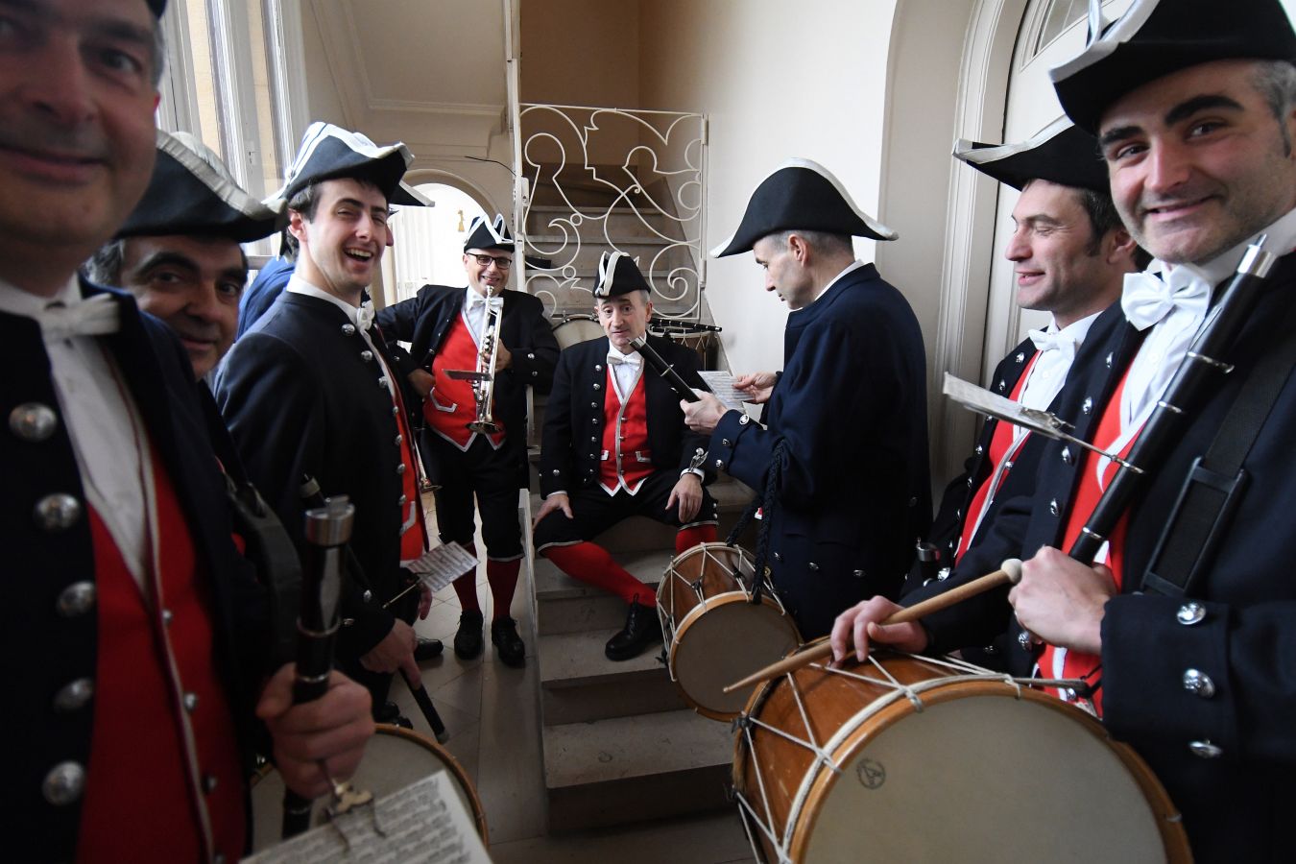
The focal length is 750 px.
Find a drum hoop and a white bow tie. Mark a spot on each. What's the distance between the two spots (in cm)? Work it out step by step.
Drum hoop: pixel (696, 616), depth ≈ 149.6 cm
White bow tie: pixel (1163, 296), depth ≈ 90.4 cm
Gap in the image plane ≈ 74.5 cm
Depth gap = 149.6 - 90.4 = 59.2 cm
Total distance = sqrt(gap in the image plane^2 + depth gap^2) = sqrt(74.5^2 + 59.2^2) = 95.2 cm
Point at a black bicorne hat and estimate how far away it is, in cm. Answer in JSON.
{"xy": [801, 208], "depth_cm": 159.0}
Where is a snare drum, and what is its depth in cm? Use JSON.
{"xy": [373, 775], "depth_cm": 96.1}
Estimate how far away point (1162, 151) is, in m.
0.839
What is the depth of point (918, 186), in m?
1.905
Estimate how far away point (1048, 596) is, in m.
0.851
